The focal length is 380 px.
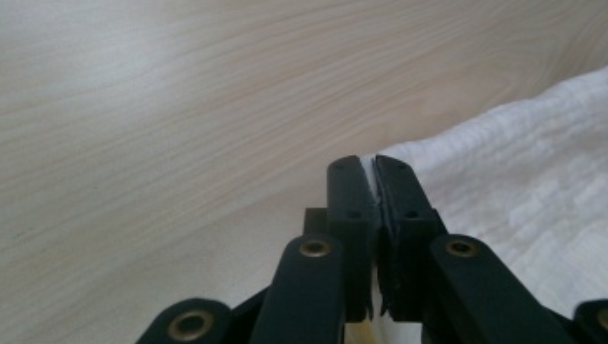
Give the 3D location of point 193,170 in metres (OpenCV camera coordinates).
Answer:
(-0.050, -0.001, 0.177)

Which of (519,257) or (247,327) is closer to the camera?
(247,327)

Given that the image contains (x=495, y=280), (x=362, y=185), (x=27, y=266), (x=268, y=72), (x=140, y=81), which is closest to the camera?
(x=495, y=280)

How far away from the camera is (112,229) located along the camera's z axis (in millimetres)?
154

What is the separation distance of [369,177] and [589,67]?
1.077 ft

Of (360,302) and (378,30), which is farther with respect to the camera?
(378,30)

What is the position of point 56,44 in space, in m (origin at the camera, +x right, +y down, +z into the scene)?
(-0.134, -0.069, 0.213)

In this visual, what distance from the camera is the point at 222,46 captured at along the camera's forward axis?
238mm

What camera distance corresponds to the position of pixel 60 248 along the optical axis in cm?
14.6

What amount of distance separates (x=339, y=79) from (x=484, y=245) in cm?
18.4

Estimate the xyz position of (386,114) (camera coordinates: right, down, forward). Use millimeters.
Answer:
(50, -35, 226)

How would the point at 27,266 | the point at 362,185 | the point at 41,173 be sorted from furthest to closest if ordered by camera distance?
the point at 41,173, the point at 27,266, the point at 362,185

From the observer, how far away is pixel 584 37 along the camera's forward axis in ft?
1.159

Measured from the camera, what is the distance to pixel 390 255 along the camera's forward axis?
0.262 feet

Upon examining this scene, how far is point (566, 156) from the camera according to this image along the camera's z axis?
231mm

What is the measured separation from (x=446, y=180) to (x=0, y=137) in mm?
202

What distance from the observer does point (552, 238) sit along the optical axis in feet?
0.635

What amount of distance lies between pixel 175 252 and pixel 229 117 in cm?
7.8

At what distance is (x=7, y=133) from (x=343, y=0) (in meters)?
0.241

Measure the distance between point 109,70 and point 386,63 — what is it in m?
0.171

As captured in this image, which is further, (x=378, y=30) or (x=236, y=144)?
(x=378, y=30)

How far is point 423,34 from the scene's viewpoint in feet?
0.968

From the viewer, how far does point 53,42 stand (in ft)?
0.698
